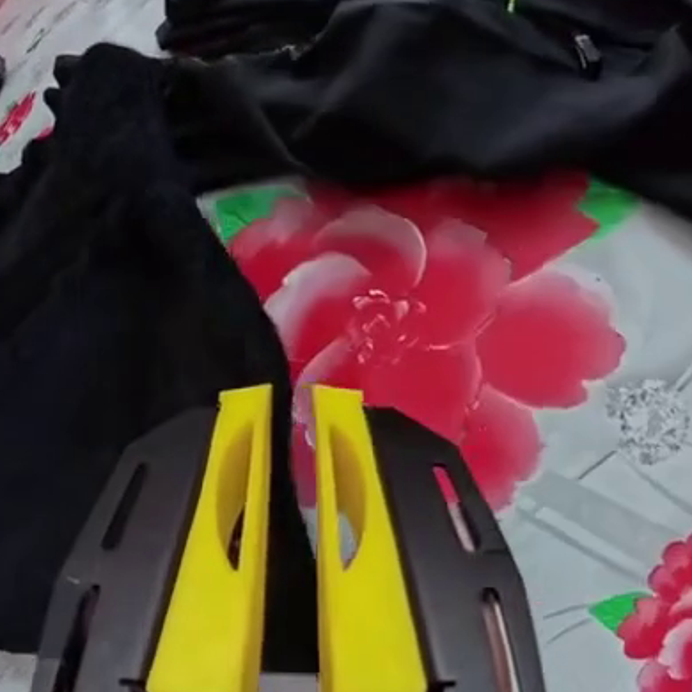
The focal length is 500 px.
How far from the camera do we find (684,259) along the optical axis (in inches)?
8.73

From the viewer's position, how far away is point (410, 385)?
0.843 feet

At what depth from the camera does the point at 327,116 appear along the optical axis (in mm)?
259

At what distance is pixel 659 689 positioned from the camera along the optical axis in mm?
169

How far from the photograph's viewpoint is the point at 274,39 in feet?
1.181

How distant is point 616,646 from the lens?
0.183 meters

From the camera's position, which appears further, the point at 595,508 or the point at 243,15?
the point at 243,15

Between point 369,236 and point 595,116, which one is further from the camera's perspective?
point 369,236

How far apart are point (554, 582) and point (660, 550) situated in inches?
2.02

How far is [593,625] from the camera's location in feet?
0.626

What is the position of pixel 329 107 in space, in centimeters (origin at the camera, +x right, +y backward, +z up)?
(-0.6, -25.6, 12.9)

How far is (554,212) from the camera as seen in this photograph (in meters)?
0.253

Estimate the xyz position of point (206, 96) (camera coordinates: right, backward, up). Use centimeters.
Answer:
(-9.3, -32.6, 18.0)

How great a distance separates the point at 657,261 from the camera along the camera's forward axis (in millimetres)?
227

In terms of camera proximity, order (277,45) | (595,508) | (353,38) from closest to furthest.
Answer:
(595,508) < (353,38) < (277,45)

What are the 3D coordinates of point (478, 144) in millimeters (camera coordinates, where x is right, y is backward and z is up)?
(70, -248, 104)

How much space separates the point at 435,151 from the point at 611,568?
218 millimetres

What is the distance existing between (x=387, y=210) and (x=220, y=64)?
0.524 feet

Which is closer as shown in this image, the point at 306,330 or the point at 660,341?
the point at 660,341

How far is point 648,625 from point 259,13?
1.566 feet

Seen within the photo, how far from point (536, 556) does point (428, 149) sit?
20.6cm

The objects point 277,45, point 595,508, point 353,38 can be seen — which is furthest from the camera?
point 277,45

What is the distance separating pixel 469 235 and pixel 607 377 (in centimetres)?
10.3
